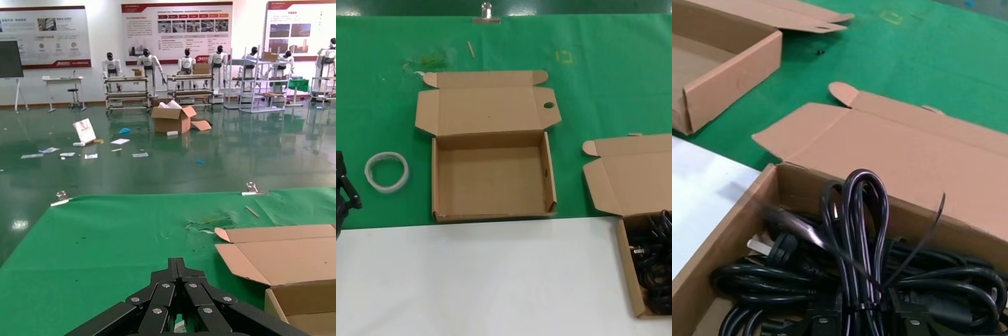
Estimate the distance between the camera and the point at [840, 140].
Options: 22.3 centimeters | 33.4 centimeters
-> 33.4 centimeters
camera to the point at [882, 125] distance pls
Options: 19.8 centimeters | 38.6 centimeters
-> 38.6 centimeters
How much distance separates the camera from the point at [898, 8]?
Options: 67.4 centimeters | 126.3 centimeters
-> 67.4 centimeters
